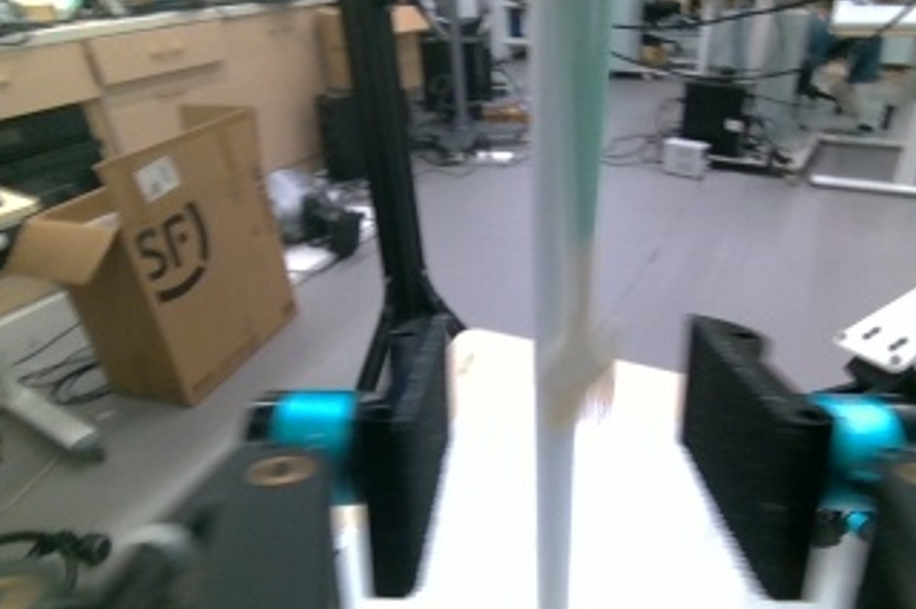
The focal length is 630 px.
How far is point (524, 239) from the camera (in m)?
2.492
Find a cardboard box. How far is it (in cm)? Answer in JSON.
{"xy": [159, 248], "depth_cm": 150.4}
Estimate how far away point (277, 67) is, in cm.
294.3
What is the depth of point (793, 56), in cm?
319.5
